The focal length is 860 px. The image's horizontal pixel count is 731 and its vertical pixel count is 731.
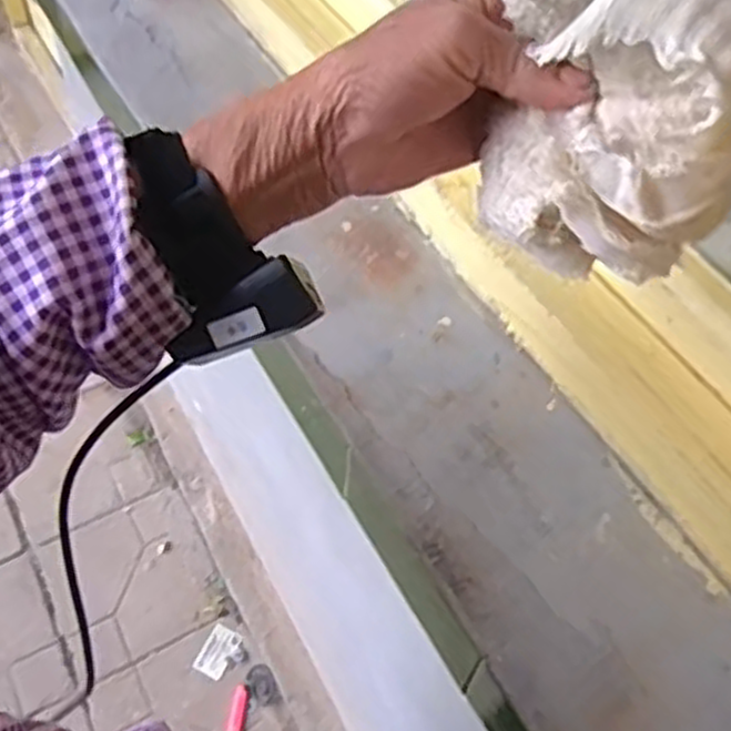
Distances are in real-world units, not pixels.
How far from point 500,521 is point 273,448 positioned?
96.7cm

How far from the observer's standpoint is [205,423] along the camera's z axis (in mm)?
1561

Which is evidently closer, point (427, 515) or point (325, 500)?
point (427, 515)

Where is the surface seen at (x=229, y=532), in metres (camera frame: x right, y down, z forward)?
(-0.254, 0.306, 1.558)

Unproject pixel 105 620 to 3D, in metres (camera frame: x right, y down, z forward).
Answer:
(-0.480, 0.468, 1.547)

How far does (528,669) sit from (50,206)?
1.149 feet

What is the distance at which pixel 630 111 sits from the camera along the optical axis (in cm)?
33.5

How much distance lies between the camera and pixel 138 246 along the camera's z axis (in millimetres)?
333

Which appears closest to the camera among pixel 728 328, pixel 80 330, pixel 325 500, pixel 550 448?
pixel 80 330

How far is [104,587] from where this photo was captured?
1583mm

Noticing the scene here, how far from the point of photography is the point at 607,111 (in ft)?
1.121

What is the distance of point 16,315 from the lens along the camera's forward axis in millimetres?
337

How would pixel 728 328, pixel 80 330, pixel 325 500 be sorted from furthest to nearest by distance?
pixel 325 500
pixel 728 328
pixel 80 330

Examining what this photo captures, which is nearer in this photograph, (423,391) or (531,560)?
(531,560)

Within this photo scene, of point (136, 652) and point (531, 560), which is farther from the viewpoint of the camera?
point (136, 652)

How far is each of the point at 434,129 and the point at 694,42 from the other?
0.111 m

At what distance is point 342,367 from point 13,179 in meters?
0.288

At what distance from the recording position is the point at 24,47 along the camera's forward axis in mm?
2393

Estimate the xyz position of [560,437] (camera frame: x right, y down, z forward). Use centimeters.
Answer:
(12.3, 4.6, 57.1)

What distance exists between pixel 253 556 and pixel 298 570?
0.113 metres

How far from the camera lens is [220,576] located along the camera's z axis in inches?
60.89

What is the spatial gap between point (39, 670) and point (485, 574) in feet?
4.092

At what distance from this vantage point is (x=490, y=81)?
0.344 meters
